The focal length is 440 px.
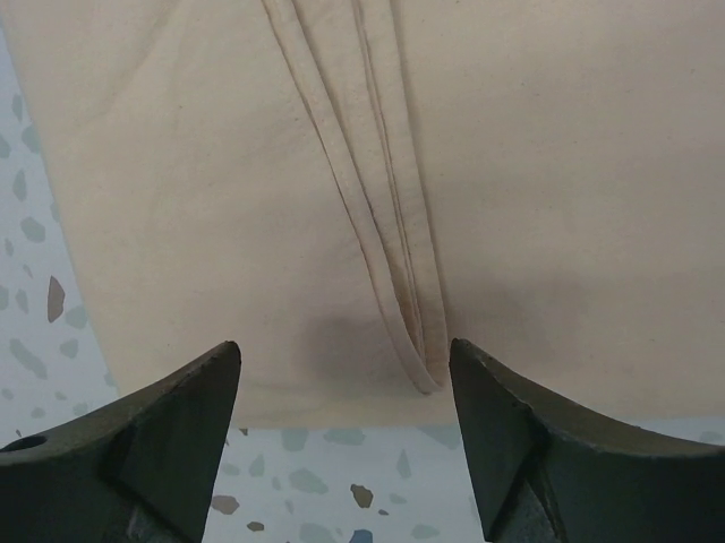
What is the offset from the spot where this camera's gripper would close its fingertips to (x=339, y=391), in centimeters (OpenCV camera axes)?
(-0.7, 3.2, 6.5)

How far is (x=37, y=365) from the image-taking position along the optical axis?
262 mm

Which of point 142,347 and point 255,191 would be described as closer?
point 255,191

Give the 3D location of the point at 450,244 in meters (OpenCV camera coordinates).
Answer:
(0.035, -0.013, 0.191)

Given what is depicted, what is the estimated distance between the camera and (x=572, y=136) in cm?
17.3

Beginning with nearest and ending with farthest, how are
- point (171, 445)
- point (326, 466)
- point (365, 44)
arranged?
point (171, 445) → point (365, 44) → point (326, 466)

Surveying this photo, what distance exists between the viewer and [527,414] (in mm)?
84

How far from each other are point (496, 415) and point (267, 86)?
16.9cm

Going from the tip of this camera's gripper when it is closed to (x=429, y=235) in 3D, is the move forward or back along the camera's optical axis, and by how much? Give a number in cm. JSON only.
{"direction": "forward", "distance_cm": 4.4}

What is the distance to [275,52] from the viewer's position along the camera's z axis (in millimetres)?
196

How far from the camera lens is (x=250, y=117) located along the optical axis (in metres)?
0.201

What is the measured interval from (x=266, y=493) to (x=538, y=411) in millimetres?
197

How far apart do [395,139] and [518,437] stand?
0.453 feet

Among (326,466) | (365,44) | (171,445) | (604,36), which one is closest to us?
(171,445)

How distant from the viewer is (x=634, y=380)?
18.0 cm

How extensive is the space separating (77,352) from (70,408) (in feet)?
0.122

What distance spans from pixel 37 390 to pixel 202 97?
0.205 m

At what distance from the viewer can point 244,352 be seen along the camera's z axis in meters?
0.222

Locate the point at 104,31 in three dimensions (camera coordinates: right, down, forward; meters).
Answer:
(-0.132, -0.122, 0.218)

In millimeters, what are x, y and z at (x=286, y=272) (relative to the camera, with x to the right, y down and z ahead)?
(-40, -1, 210)

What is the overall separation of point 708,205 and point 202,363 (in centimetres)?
18.8

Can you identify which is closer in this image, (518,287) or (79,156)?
(518,287)

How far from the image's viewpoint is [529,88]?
174 mm

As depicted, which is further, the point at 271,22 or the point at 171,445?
the point at 271,22

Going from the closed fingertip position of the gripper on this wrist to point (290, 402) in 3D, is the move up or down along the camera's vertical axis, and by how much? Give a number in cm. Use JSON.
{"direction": "down", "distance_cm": 3.9}

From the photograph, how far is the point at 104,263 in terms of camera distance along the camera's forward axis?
0.238 meters

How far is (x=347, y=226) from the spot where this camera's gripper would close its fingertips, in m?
0.066
